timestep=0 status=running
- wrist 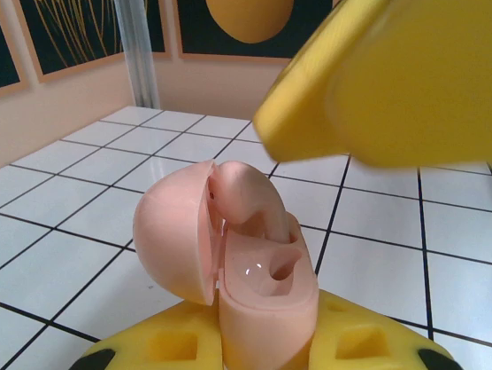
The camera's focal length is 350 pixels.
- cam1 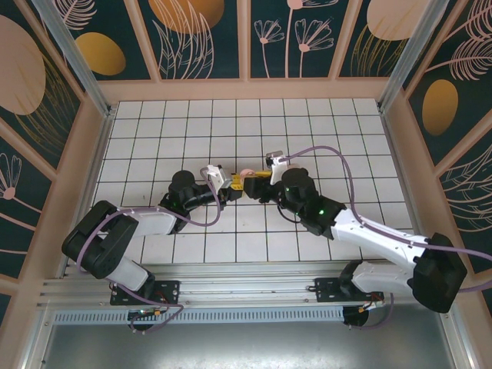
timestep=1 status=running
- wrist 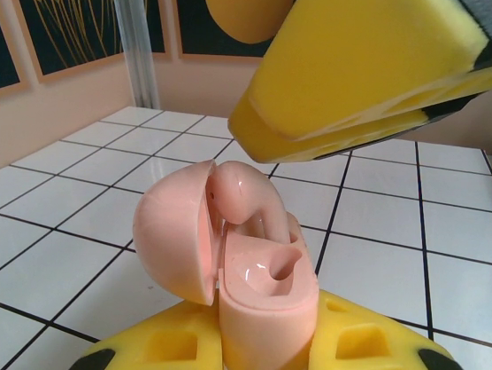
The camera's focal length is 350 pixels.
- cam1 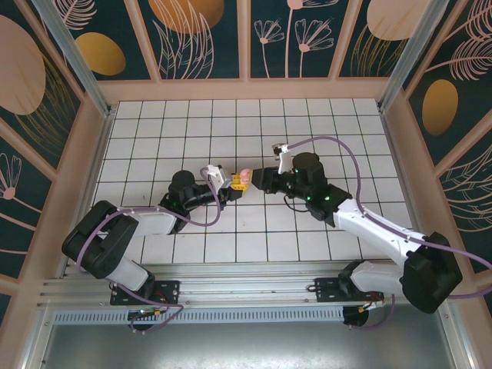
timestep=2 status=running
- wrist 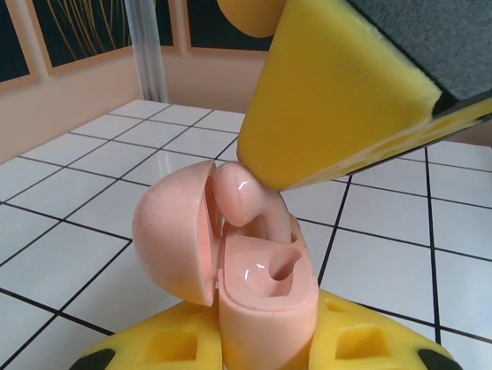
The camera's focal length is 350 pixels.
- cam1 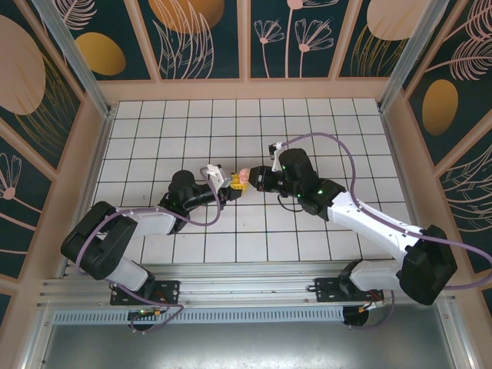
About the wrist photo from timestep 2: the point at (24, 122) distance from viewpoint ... 0.558m
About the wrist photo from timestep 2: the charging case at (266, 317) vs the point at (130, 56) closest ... The charging case at (266, 317)
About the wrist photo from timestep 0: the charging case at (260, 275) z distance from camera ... 0.077m
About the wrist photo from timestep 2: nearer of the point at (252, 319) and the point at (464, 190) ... The point at (252, 319)
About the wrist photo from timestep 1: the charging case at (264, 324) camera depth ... 0.067m
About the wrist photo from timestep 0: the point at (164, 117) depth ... 0.716m
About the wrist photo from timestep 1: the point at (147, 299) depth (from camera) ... 0.316m
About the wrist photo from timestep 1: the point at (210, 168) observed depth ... 0.085m
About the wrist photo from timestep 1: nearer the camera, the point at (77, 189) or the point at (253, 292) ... The point at (253, 292)
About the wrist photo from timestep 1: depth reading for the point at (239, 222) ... 0.084m
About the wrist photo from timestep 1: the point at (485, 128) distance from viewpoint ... 0.599m
